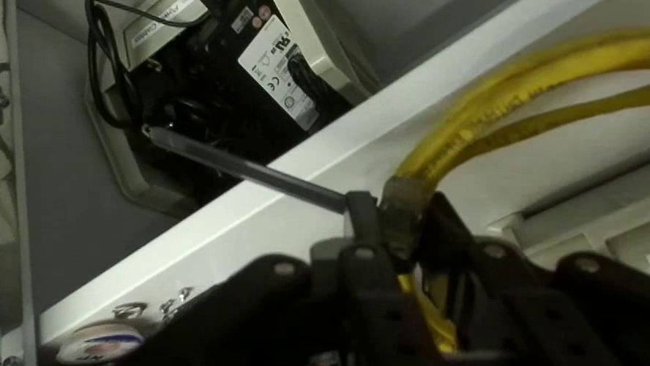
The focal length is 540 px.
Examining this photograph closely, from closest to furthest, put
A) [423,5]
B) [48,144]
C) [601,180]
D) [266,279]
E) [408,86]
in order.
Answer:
1. [266,279]
2. [408,86]
3. [601,180]
4. [48,144]
5. [423,5]

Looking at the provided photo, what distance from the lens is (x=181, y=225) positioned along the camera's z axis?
258 mm

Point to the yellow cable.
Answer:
[640, 50]

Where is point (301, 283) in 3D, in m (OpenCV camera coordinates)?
(-0.005, 0.022, 0.119)

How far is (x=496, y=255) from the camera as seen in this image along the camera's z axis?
5.06 inches

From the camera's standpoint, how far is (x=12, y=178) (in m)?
0.349

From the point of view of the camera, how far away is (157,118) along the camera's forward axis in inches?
20.17

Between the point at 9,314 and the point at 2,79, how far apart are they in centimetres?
17.7

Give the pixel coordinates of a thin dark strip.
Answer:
[244, 170]

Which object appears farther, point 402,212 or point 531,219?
point 531,219

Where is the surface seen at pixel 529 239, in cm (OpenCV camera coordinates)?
(12.6, 3.5, 33.4)

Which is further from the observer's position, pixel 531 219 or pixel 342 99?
pixel 342 99

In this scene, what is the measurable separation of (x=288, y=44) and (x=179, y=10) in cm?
10.9

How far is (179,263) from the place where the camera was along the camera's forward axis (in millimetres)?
257

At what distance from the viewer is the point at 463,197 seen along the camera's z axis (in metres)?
0.302

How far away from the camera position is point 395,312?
98mm

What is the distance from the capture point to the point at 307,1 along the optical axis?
47.6 cm

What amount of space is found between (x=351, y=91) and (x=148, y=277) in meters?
0.259

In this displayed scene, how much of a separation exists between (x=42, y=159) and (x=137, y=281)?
0.210m
